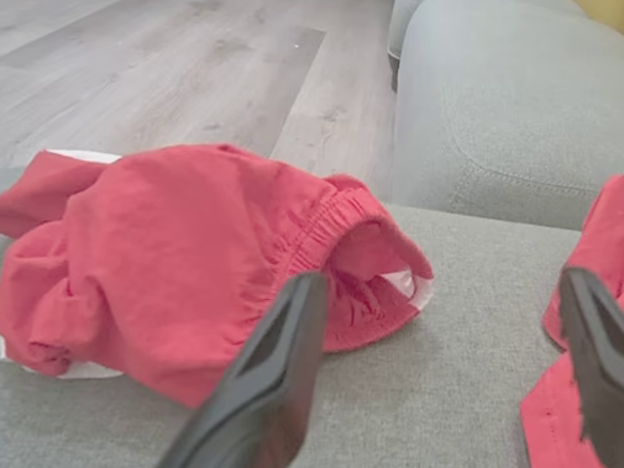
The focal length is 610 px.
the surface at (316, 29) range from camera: 237 centimetres
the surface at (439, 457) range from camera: 25 centimetres
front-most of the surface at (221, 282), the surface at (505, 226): The surface at (221, 282)
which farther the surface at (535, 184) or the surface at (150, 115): The surface at (150, 115)
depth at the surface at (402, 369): 30 centimetres
